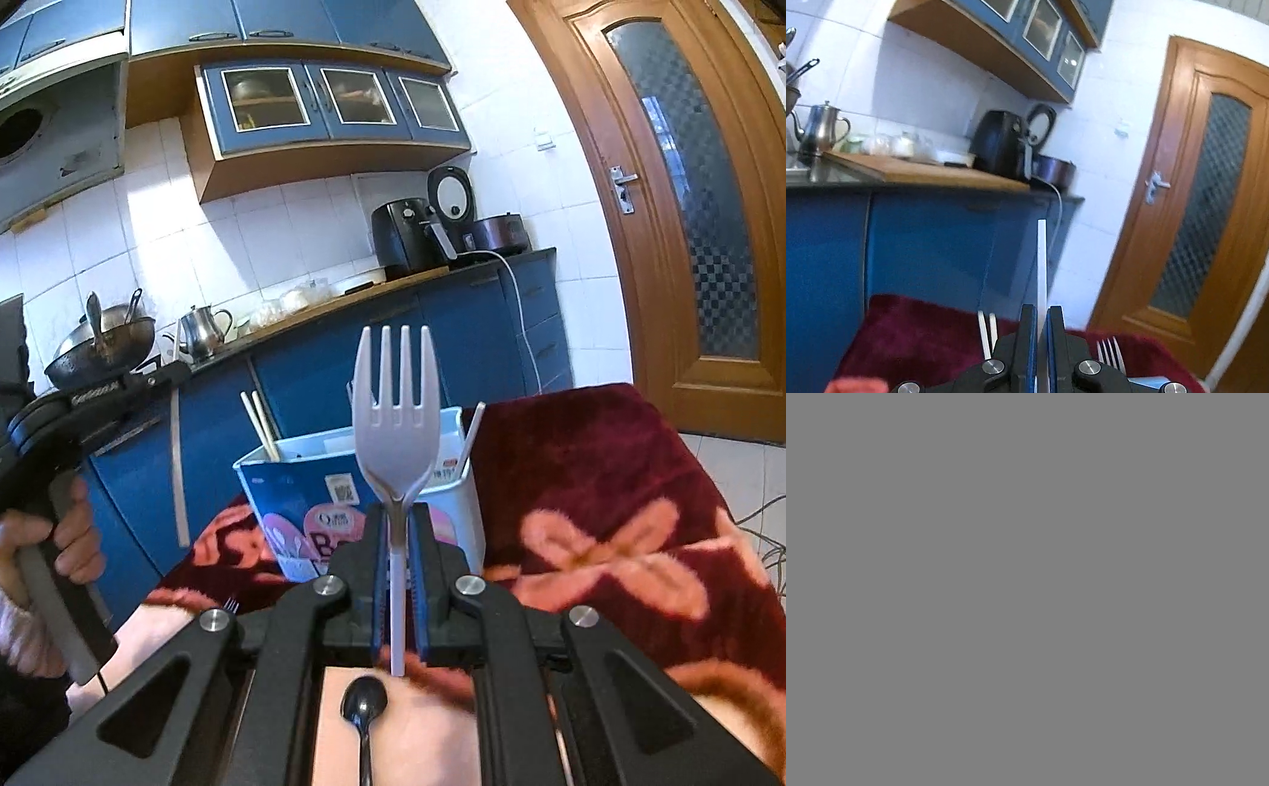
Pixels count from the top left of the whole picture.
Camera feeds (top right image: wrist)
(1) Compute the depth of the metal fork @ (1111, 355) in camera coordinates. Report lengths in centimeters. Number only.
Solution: 21.2
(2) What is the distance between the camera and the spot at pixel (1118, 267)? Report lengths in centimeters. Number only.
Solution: 141.9
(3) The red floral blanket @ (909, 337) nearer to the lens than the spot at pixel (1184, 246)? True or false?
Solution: True
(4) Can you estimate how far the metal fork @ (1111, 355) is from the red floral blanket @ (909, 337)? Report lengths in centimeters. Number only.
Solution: 28.7
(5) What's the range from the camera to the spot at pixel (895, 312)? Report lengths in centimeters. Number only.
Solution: 37.9
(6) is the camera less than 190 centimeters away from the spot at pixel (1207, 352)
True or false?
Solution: True
